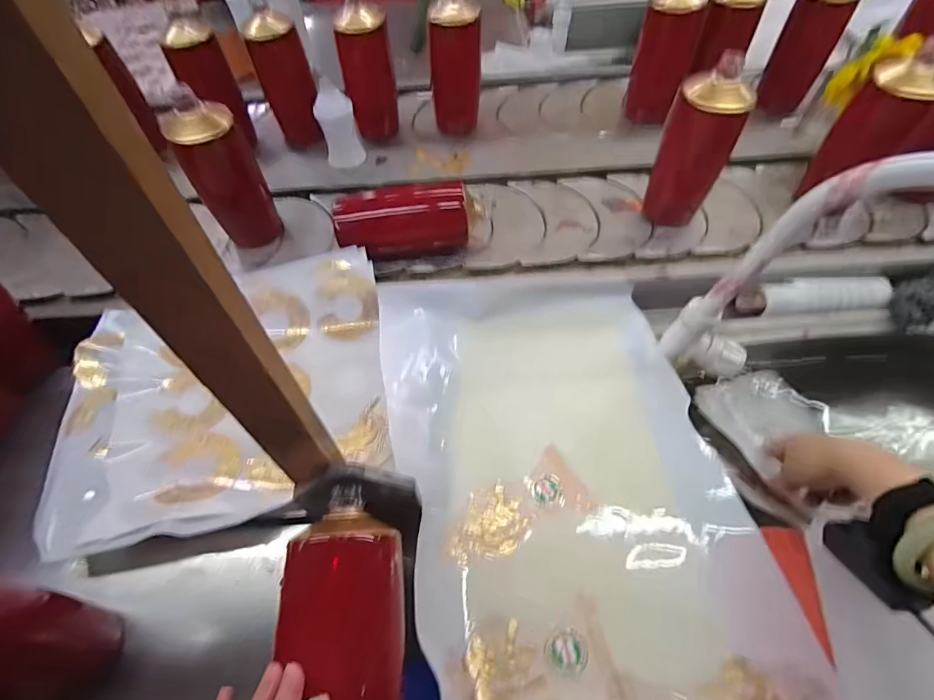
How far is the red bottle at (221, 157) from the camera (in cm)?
57.1
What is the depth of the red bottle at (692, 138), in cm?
56.0
